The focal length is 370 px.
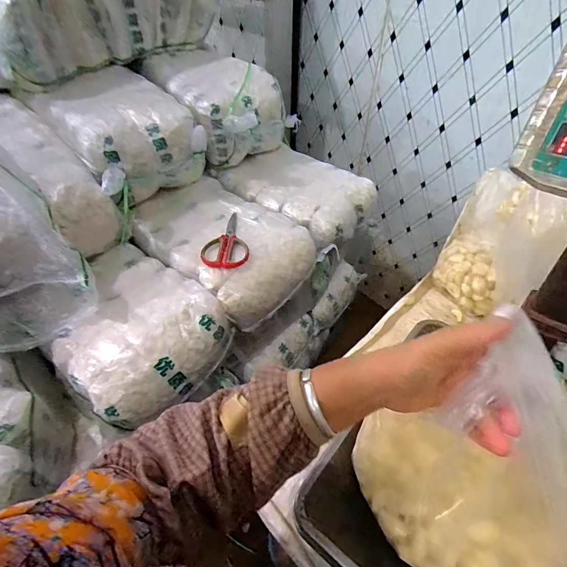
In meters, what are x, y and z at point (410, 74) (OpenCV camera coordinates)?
(0.372, -0.612, 1.083)

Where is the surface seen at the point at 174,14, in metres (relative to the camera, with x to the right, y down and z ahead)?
(-0.296, -0.732, 1.006)

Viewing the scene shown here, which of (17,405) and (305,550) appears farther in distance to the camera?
(17,405)

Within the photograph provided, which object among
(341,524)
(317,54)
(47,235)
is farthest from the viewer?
(317,54)

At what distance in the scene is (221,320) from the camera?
70.7 centimetres

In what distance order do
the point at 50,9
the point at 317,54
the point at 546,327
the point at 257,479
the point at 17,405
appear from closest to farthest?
the point at 257,479 < the point at 546,327 < the point at 17,405 < the point at 50,9 < the point at 317,54

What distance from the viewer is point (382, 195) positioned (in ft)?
4.56

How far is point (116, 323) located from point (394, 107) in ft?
3.42

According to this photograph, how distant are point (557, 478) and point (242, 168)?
3.150 ft

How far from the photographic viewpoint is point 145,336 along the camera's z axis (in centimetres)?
65.1

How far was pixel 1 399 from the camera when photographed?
0.57 metres

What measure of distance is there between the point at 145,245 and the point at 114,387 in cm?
33.9

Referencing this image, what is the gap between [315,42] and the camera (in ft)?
4.09

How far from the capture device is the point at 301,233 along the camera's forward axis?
825 mm

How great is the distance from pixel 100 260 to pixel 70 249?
182mm

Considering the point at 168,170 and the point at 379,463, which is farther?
the point at 168,170

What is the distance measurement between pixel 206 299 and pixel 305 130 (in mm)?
1054

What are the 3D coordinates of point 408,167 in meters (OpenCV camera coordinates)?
(0.423, -0.393, 1.250)

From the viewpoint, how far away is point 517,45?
0.87 m

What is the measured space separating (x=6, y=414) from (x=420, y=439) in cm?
58.6

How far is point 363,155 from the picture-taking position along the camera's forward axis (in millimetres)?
1350

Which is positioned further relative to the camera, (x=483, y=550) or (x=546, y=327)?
(x=546, y=327)

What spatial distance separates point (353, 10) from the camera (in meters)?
1.10
